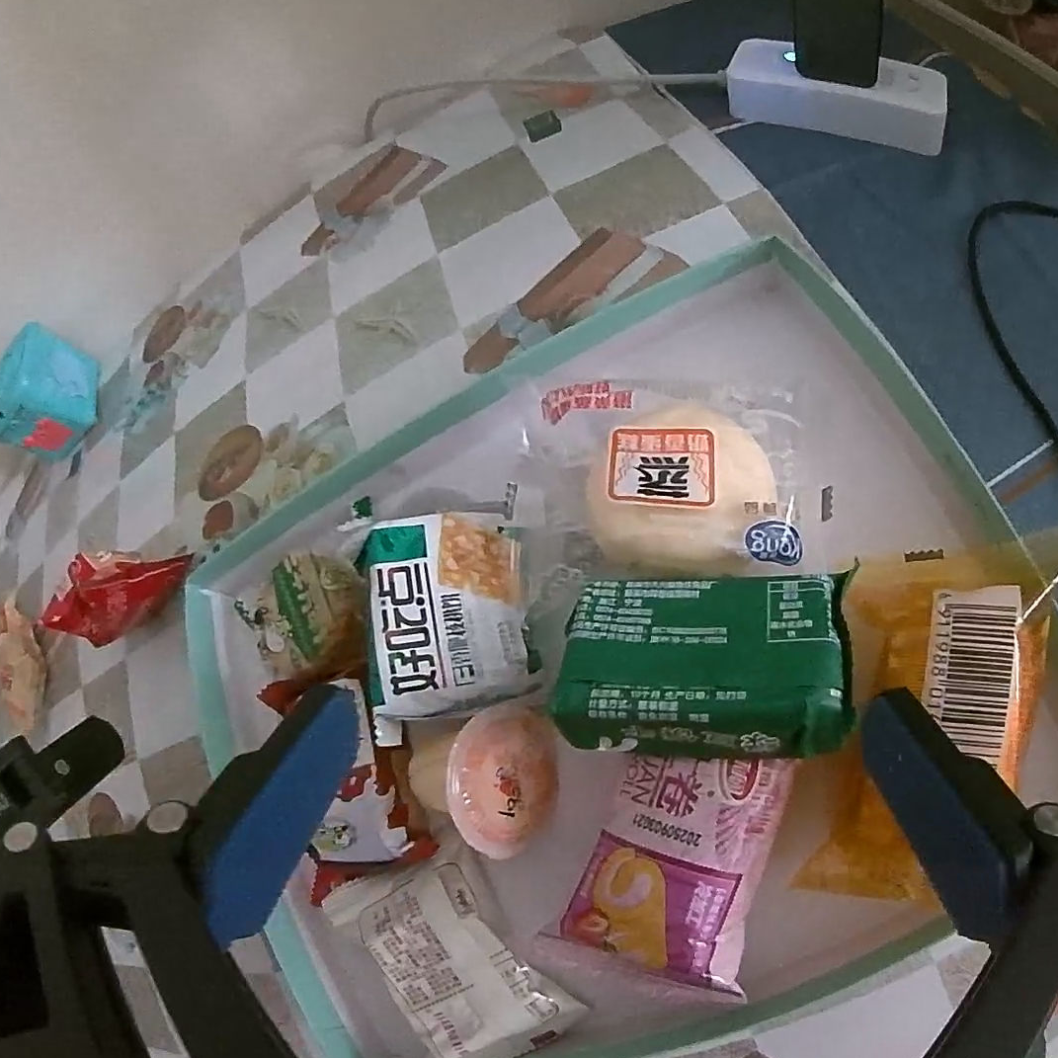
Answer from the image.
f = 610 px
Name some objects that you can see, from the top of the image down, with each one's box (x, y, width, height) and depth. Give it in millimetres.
- white power strip: [726, 39, 221, 116], 221 mm
- white green snack bag: [359, 513, 180, 233], 179 mm
- red candy wrapper: [39, 552, 154, 95], 212 mm
- green snack package: [550, 574, 305, 184], 140 mm
- red candy wrapper: [258, 677, 180, 229], 175 mm
- round jelly cup: [447, 704, 111, 156], 169 mm
- pink purple snack package: [558, 756, 236, 240], 137 mm

